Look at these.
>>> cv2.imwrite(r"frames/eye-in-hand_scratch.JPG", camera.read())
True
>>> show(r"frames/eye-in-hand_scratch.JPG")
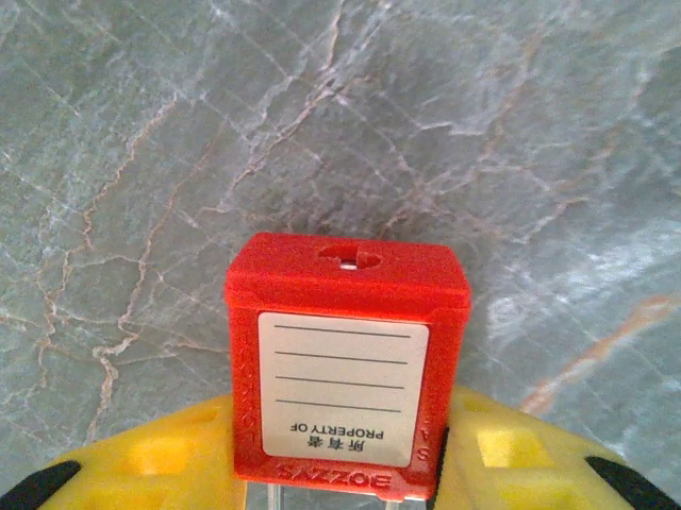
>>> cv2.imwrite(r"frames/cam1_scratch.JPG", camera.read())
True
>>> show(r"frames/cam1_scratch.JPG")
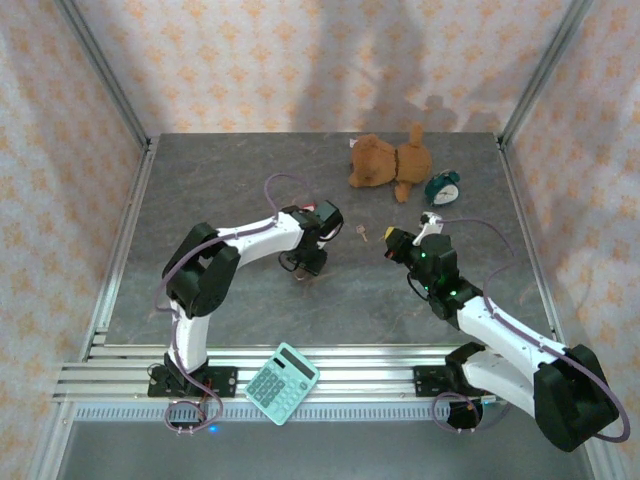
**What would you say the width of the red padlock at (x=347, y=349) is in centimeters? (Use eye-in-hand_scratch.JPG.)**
3.9 centimeters

